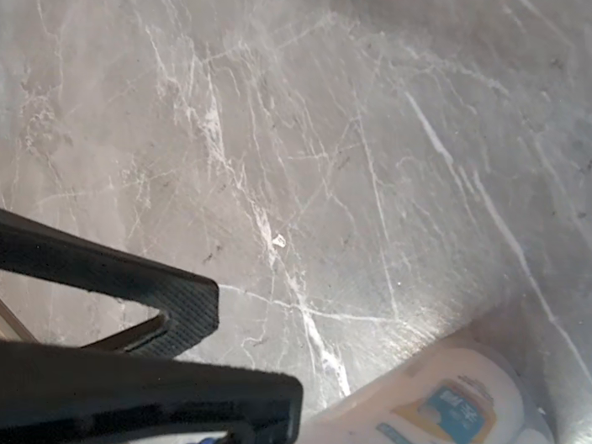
Which is closer to where the photo was taken from, the spot at pixel (461,67) or the spot at pixel (252,48)?
=> The spot at pixel (461,67).
Need depth of the spot at pixel (506,55) from the camera. Give it in metres.
=> 0.207 m.
As seen in the photo, which lies farther from the camera: the spot at pixel (546,392) or the spot at pixel (259,176)?
=> The spot at pixel (259,176).
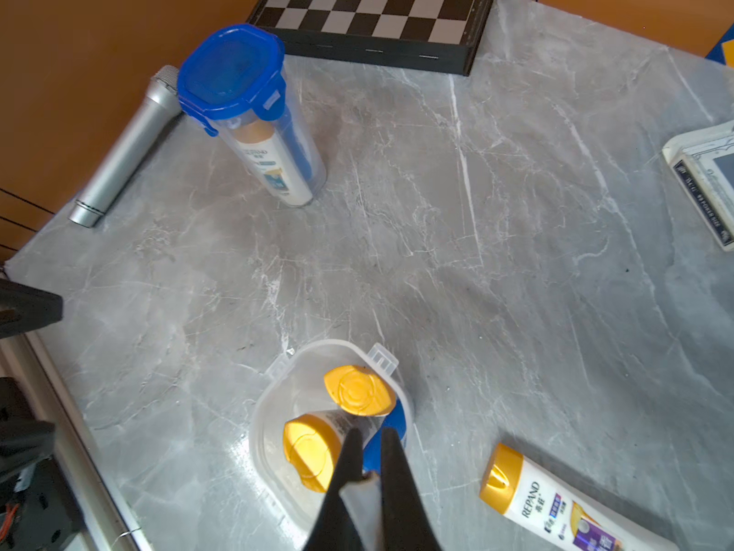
Which is closer to where the photo was taken from, the spot at pixel (352,170) or the spot at pixel (500,247)?
=> The spot at pixel (500,247).
Need depth of the spot at pixel (291,188) from the camera. Give it in metres.
=> 0.326 m.
As seen in the photo, which lies farther from the camera: the spot at pixel (251,74) or the spot at pixel (379,173)?
=> The spot at pixel (379,173).
